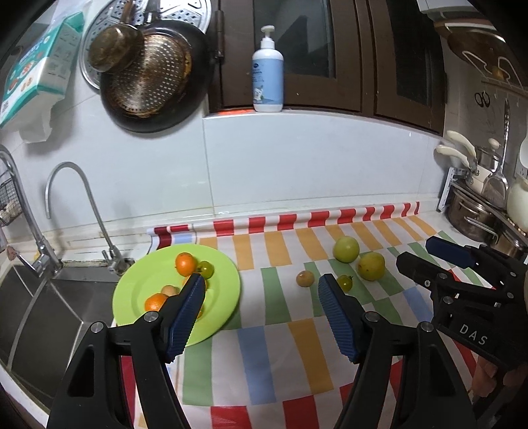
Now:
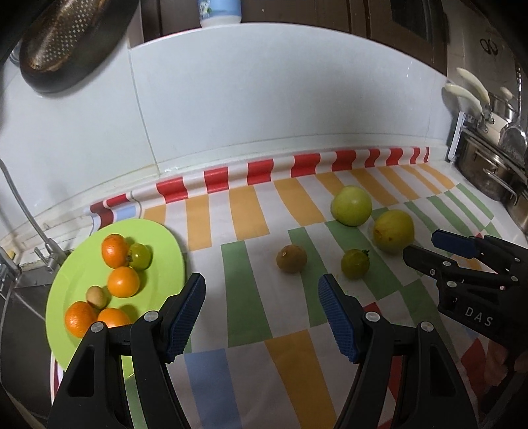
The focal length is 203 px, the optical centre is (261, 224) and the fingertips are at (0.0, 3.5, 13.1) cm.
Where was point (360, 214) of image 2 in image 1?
[351, 255]
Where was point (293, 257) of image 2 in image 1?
[307, 277]
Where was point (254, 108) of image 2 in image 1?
[287, 177]
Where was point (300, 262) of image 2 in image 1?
[310, 281]
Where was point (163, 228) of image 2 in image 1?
[220, 253]
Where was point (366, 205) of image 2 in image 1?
[355, 249]
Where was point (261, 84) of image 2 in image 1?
[294, 160]
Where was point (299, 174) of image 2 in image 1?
[313, 225]
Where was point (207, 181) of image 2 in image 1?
[250, 225]
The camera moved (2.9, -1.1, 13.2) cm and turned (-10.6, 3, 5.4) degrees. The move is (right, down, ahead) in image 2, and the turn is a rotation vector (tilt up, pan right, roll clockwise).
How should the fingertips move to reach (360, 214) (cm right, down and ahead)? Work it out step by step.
In image 1: (351, 255)
Lens distortion: small
Corrected for the turn = (351, 255) rotated by (10.6, -3, -5.4) degrees = (339, 209)
Parallax in x = 339 - 360 = -21 px
Pixels from centre = 339 - 261 = 78 px
Depth = (focal length × move right - pixels from centre × move ahead) / parallax = (203 × 2.9 - 78 × 13.2) / (-21) = (588.7 - 1029.6) / (-21) = -440.9 / (-21) = 21.0 cm
Right of the camera ≈ 11.1 cm
Down from the camera ≈ -1.1 cm
Offset = (right, down, depth) - fingertips = (11.1, -1.1, 21.0) - (0.0, 3.5, 13.1) = (11.1, -4.6, 7.9) cm
If I closed now, would that point be between the fingertips? no
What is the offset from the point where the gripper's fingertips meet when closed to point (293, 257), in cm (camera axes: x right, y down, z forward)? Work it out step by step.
In image 1: (307, 277)
Lens distortion: too large to triangulate
Depth ≈ 18.3 cm
Right of the camera = (x - centre x) × depth / focal length = (293 - 261) × 18.3 / 203 = 2.9 cm
Down from the camera = (y - centre y) × depth / focal length = (257 - 224) × 18.3 / 203 = 3.0 cm
Offset = (right, down, depth) - fingertips = (2.9, 3.0, 18.3) - (0.0, 3.5, 13.1) = (2.9, -0.5, 5.2) cm
If I closed now, would that point be between the fingertips? no
